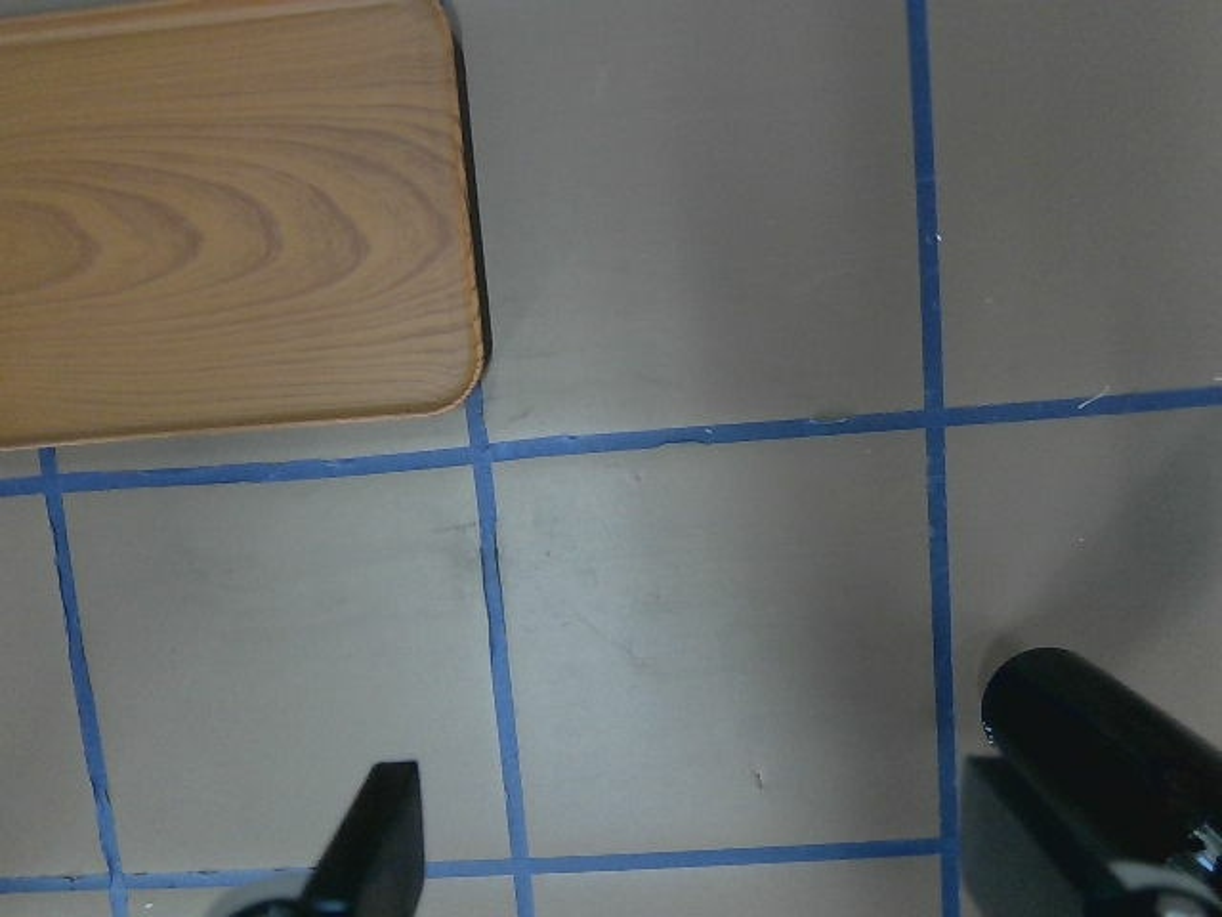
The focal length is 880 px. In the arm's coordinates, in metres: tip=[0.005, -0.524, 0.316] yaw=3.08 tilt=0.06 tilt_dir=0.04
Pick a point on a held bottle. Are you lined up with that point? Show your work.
Held bottle: pixel (1127, 767)
Where the gripper would land: (673, 502)
Gap right in the image ≈ 0.172 m
Gap up in the image ≈ -0.081 m
Image right, in the arm's axes = (cos(yaw), sin(yaw)) = (cos(3.08), sin(3.08)) = (-0.998, 0.062)
Image up, in the arm's axes = (-sin(yaw), cos(yaw)) = (-0.062, -0.998)
Move = gap right × image right + gap up × image up = 0.172 × (-0.998, 0.062) + (-0.081) × (-0.062, -0.998) = (-0.167, 0.092) m
Goal = tip + move = (0.005, -0.524) + (-0.167, 0.092) = (-0.162, -0.432) m
Length of the move = √((-0.167)² + 0.092²) = 0.191 m
Lined up (within 0.02 m)? 0.191 ≥ 0.02, so no
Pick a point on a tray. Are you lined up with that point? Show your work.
Tray: pixel (212, 213)
Where the gripper would land: (673, 502)
Gap right in the image ≈ -0.242 m
Gap up in the image ≈ 0.156 m
Image right, in the arm's axes = (cos(yaw), sin(yaw)) = (cos(3.08), sin(3.08)) = (-0.998, 0.062)
Image up, in the arm's axes = (-sin(yaw), cos(yaw)) = (-0.062, -0.998)
Move = gap right × image right + gap up × image up = -0.242 × (-0.998, 0.062) + 0.156 × (-0.062, -0.998) = (0.232, -0.171) m
Goal = tip + move = (0.005, -0.524) + (0.232, -0.171) = (0.237, -0.695) m
Length of the move = √(0.232² + (-0.171)²) = 0.288 m
Lined up (within 0.02 m)? 0.288 ≥ 0.02, so no
